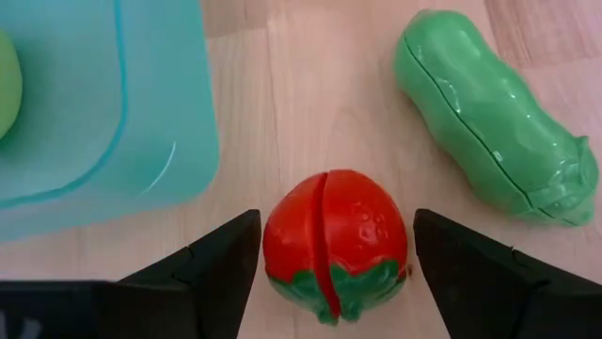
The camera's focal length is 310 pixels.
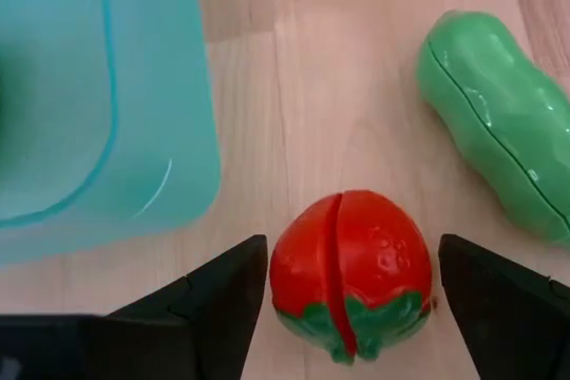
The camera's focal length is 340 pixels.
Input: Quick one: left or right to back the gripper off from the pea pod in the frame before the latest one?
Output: left
